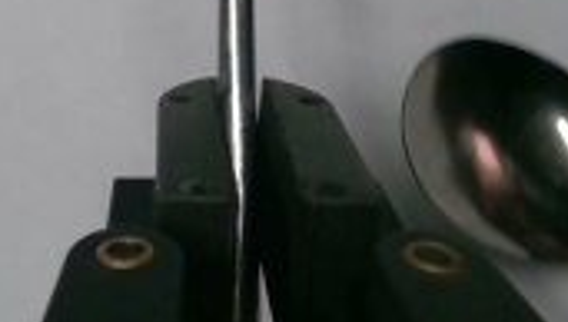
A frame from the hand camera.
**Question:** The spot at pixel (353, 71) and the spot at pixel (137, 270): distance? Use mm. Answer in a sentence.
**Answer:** Taking depth into account, the spot at pixel (353, 71) and the spot at pixel (137, 270) are 89 mm apart.

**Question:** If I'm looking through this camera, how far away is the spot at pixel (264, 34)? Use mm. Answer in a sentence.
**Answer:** The estimated depth of the spot at pixel (264, 34) from the camera is 147 mm.

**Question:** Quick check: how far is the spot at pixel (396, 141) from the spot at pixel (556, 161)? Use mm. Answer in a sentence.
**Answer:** The distance of the spot at pixel (396, 141) from the spot at pixel (556, 161) is about 27 mm.

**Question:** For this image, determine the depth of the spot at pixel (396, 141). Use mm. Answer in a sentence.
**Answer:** The spot at pixel (396, 141) has a depth from the camera of 141 mm.

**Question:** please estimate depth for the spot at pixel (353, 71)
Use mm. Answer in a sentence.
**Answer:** Seen from the camera, the spot at pixel (353, 71) lies at a depth of 144 mm.

